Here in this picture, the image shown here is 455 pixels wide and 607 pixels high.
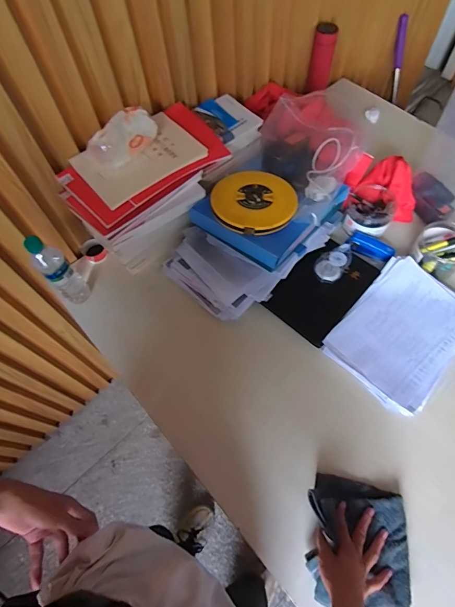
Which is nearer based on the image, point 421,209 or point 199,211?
point 199,211

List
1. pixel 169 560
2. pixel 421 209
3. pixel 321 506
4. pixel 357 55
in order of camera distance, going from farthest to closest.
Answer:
pixel 357 55 > pixel 421 209 > pixel 321 506 > pixel 169 560

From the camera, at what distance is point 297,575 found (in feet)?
2.03

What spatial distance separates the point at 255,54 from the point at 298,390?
33.25 inches

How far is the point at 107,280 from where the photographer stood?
0.92m

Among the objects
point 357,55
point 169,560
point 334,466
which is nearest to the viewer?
point 169,560

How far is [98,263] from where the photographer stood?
0.93 meters

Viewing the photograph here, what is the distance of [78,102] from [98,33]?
0.411 feet

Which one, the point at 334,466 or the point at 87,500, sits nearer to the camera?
the point at 334,466

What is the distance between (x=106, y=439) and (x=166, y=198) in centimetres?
112.8

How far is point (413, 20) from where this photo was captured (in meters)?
1.41

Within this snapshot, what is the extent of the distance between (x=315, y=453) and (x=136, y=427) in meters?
0.99

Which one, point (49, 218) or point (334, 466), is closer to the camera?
point (334, 466)

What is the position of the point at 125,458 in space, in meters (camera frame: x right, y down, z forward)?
(-0.412, 0.626, 1.452)

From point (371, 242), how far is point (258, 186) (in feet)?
1.10

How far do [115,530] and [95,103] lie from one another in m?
0.77

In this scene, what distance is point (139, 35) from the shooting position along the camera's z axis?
695 millimetres

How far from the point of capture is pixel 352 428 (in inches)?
28.44

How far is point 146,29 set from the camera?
696 millimetres

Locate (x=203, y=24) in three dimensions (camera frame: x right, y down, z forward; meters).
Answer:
(-0.053, -0.602, 0.779)

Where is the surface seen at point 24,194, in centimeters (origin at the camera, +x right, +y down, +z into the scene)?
(-42.0, -22.5, 74.4)

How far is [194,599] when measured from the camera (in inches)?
19.11

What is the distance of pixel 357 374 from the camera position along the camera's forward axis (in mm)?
766
